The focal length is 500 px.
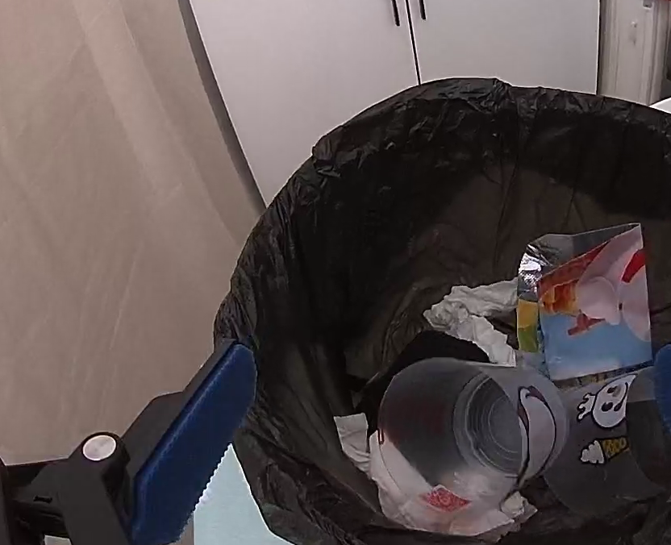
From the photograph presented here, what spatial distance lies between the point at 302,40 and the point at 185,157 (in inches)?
16.33

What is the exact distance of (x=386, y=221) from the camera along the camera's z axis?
28.2cm

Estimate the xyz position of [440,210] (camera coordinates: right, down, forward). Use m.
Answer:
(0.064, -0.038, 0.296)

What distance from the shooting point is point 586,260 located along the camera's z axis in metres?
0.25

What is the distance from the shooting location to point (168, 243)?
0.81 meters

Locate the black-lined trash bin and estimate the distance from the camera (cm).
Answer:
(535,164), 26.5 cm

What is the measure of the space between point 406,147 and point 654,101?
1073 mm

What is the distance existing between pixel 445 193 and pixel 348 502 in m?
0.20

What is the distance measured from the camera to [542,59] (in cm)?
110.5

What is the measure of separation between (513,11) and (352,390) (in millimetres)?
1083

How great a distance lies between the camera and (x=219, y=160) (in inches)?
45.93

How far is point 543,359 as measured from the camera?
26.5 cm

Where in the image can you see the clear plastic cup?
[462, 426]

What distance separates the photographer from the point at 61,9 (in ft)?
1.76

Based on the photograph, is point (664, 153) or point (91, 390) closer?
point (664, 153)

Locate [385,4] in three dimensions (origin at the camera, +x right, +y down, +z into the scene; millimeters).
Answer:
(93, -607, 1014)

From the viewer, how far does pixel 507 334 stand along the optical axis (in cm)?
30.0

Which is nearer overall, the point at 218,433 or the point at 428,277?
the point at 218,433

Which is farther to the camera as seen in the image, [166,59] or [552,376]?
[166,59]
